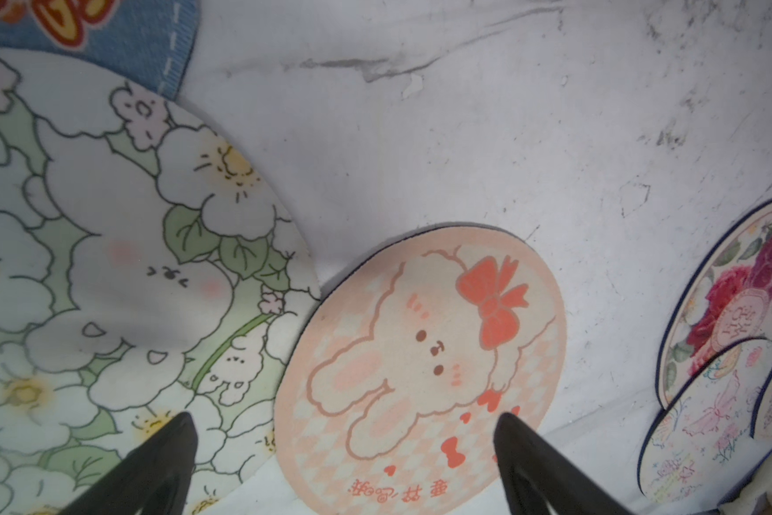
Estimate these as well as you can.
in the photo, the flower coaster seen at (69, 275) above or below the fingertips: Above.
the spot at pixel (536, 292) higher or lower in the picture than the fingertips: Higher.
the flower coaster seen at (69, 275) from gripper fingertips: 11 cm.
